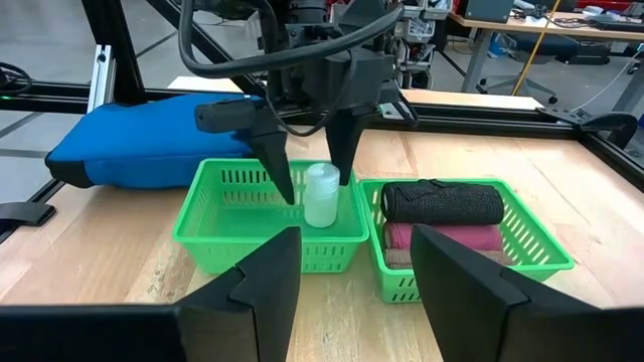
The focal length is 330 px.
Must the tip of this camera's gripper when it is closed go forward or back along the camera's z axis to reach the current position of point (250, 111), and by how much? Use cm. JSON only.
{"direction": "forward", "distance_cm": 11.9}

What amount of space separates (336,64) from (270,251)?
157mm

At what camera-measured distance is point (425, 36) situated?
74.19 inches

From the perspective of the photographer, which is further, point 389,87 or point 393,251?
point 389,87

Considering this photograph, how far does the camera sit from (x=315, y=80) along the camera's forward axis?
0.227 metres

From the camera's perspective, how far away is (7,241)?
0.984 ft

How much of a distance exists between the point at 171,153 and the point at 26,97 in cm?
37.4

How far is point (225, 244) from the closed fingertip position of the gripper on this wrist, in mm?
154

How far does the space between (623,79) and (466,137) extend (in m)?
3.979

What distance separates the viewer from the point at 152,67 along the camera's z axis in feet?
9.174

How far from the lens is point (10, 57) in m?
2.654

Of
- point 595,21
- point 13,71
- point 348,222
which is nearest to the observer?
point 348,222

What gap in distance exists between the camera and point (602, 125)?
0.515m

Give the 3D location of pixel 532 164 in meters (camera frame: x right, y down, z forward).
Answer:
(0.300, -0.026, 0.462)

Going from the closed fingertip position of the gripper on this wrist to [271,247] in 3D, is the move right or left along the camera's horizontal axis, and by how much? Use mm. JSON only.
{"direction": "left", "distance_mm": 24}

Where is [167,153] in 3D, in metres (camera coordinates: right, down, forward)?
(-0.160, -0.030, 0.331)

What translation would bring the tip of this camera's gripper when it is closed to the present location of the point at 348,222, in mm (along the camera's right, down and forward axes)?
(13, 20, 200)

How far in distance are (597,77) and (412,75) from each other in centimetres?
248.7

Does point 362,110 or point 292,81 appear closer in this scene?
point 292,81

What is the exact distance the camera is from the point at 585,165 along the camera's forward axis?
46.7 centimetres

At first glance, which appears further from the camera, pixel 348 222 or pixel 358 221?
pixel 348 222

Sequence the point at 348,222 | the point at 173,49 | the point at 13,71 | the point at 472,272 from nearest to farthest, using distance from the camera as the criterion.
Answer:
the point at 472,272
the point at 348,222
the point at 13,71
the point at 173,49

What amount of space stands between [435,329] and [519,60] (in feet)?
12.396

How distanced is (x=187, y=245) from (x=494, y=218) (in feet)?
0.842

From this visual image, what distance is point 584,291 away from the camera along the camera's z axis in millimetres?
291

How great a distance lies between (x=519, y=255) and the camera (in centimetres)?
28.4

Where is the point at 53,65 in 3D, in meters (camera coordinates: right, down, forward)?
(-2.189, -0.947, 2.597)
